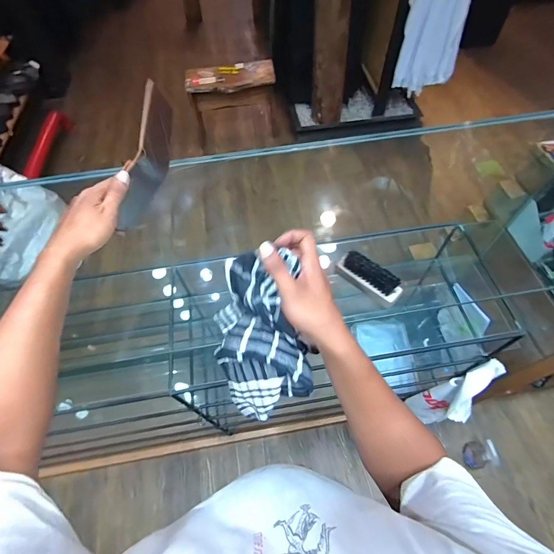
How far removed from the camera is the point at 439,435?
1.41 meters

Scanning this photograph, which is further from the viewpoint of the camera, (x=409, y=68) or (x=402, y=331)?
(x=409, y=68)

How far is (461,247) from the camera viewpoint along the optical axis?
1036mm

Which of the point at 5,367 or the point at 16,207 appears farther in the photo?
the point at 16,207

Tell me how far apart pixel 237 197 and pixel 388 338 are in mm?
1311

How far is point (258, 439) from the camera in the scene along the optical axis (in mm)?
1393

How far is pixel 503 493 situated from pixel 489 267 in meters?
0.99

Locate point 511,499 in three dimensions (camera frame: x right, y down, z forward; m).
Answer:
(0.951, 0.904, 1.314)

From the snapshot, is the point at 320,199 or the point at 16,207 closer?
the point at 16,207

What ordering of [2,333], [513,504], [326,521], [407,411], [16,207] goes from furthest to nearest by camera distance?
1. [16,207]
2. [513,504]
3. [407,411]
4. [2,333]
5. [326,521]

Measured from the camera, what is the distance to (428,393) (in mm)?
1105

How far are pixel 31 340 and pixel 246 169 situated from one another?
201.0 cm

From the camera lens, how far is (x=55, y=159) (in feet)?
7.47

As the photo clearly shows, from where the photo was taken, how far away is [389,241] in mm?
1743

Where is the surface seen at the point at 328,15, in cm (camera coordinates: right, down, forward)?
(29.2, -147.9, 183.6)

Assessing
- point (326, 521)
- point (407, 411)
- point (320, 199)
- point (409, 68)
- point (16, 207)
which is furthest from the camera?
point (320, 199)

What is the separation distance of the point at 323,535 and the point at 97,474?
1423mm

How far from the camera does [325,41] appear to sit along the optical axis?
195.0 centimetres

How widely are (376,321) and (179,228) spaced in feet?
4.39

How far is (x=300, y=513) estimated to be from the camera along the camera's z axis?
0.34 metres

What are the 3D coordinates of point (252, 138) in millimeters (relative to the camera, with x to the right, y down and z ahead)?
(-180, -1033, 2415)

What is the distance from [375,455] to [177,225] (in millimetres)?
1909

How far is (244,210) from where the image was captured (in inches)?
82.27
